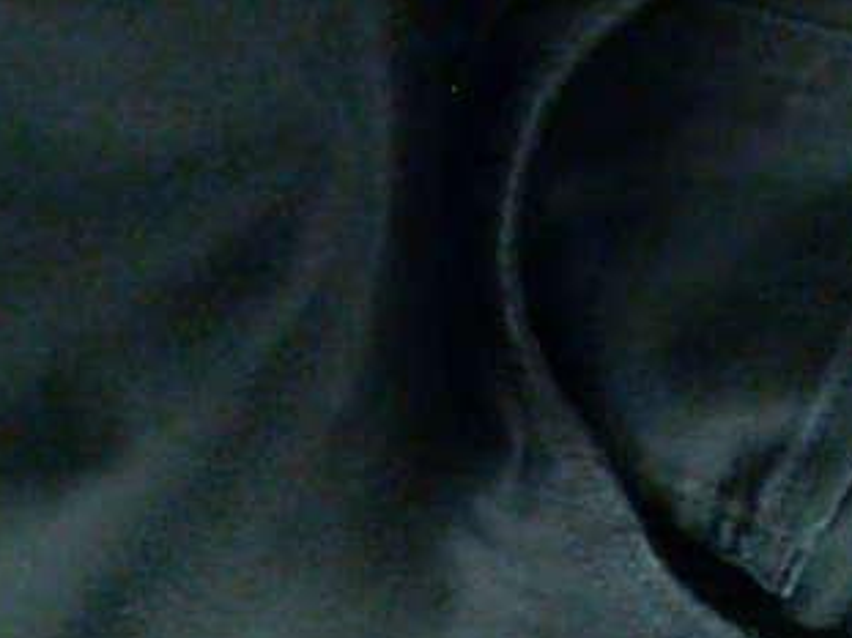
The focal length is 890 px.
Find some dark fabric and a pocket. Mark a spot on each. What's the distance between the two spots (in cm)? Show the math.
Dark fabric: pixel (436, 338), depth ≈ 14.5 cm
Pocket: pixel (779, 151), depth ≈ 12.6 cm
Gap in the image plane ≈ 5.6 cm
Depth gap = 14.5 - 12.6 = 1.9 cm
Straight-line distance = √(gap in the image plane² + depth gap²) = √(5.6² + 1.9²) = 5.9 cm
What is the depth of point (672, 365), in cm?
13.2
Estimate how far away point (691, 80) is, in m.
0.128
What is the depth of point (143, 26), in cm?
15.1
